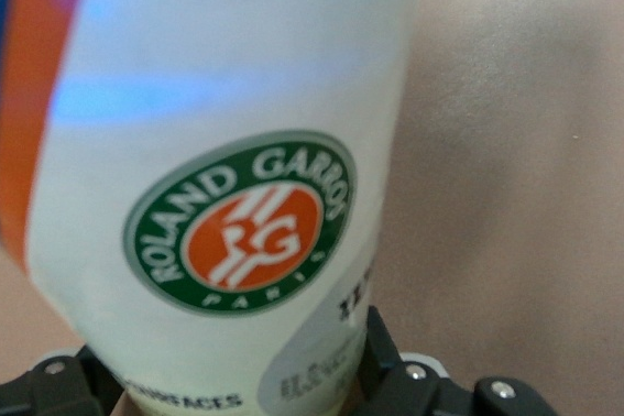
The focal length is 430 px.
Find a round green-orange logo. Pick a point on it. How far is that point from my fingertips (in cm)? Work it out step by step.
Where the fingertips would meet: pixel (248, 337), depth ≈ 16.4 cm
Round green-orange logo: pixel (239, 229), depth ≈ 7.5 cm
Ahead = object depth - fingertip depth = 7.5 - 16.4 = -8.9 cm
Right of the fingertips ≈ 0.4 cm
Down from the fingertips ≈ -5.3 cm
Distance = sqrt(ahead^2 + right^2 + down^2) = sqrt((-8.9)^2 + 0.4^2 + (-5.3)^2) = 10.4 cm
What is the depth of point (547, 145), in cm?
21.8
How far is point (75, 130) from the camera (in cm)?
6.0
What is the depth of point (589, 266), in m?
0.172
